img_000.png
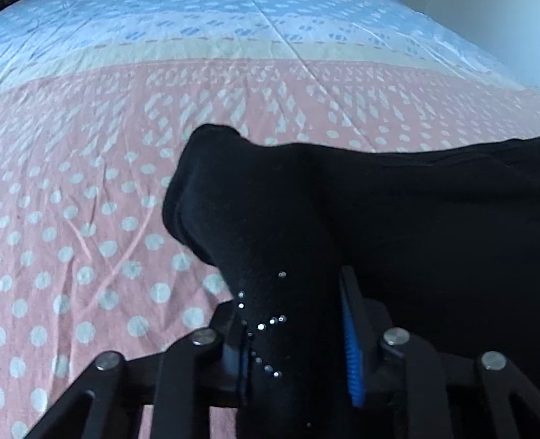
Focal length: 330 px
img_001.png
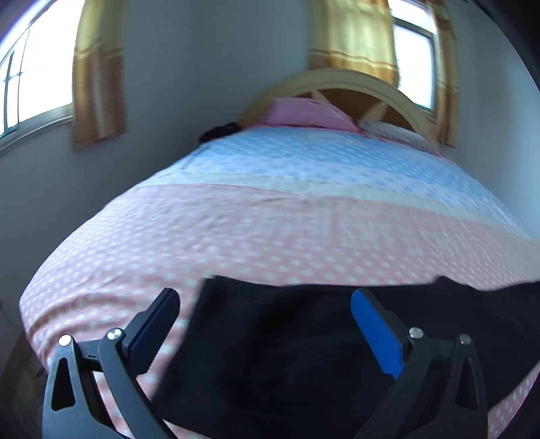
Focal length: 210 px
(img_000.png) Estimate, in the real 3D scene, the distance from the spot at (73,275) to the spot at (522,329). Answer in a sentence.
The straight-line distance between the spot at (73,275) and the spot at (522,329) is 22.4 centimetres.
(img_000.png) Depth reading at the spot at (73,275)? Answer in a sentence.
Along the camera's viewing axis, the spot at (73,275) is 13.8 centimetres out.
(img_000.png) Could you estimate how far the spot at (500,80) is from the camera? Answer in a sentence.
From the lens, the spot at (500,80) is about 48.3 centimetres away.
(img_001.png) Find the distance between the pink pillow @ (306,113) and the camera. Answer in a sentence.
The distance from the camera to the pink pillow @ (306,113) is 120.1 centimetres.
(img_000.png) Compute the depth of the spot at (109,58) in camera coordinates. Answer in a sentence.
The spot at (109,58) has a depth from the camera of 30.2 centimetres.
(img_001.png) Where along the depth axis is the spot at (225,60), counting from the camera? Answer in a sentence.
The spot at (225,60) appears at a camera distance of 142.6 centimetres.
